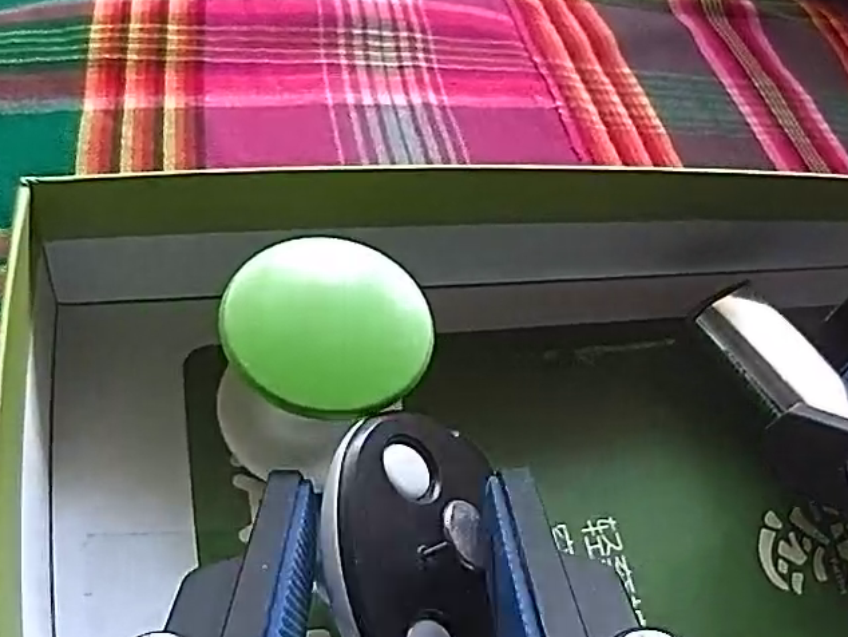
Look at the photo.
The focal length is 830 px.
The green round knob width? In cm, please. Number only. 3.4
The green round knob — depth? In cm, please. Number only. 12.7
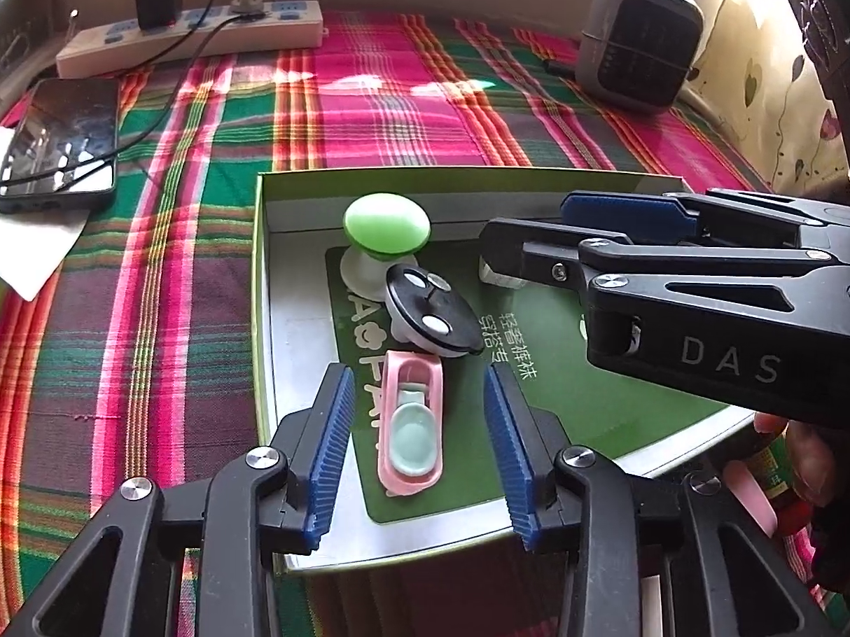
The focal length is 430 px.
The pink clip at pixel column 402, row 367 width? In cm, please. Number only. 1.9
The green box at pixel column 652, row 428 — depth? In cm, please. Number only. 15.7
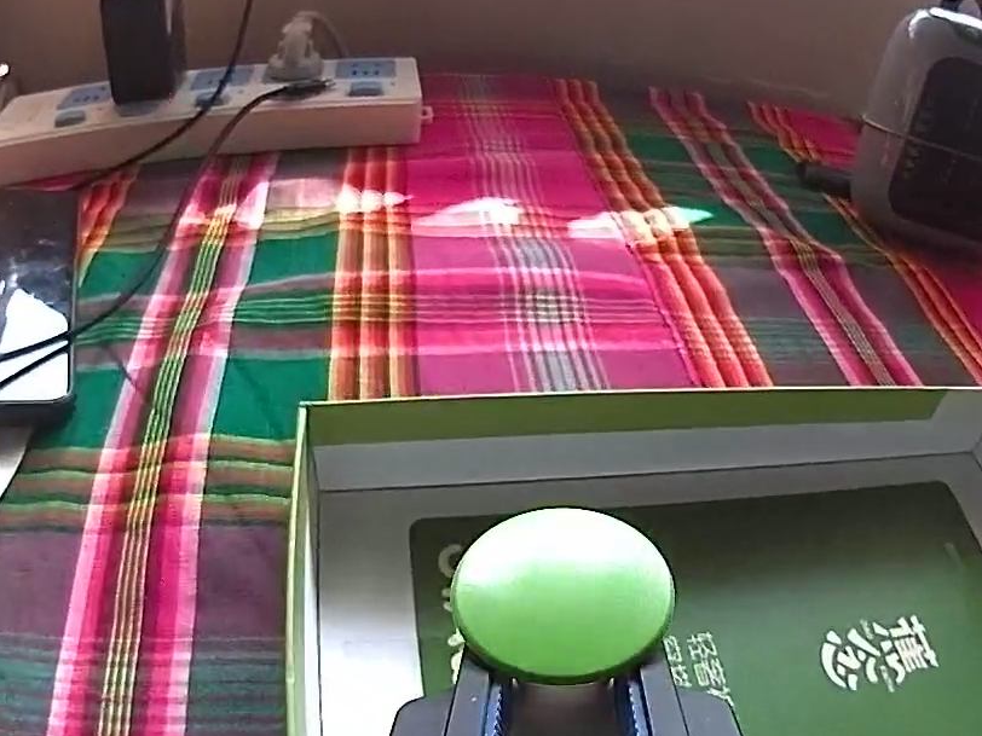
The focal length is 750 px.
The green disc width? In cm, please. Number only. 3.3
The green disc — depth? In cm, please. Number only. 10.9
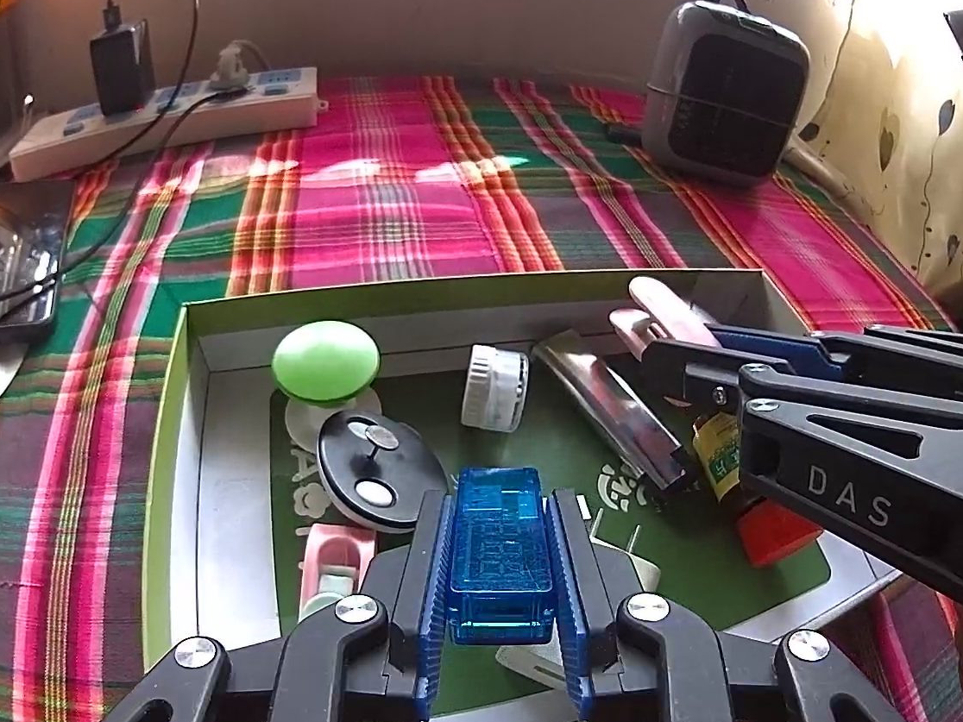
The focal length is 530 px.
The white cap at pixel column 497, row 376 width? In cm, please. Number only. 1.9
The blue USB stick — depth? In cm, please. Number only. 10.2
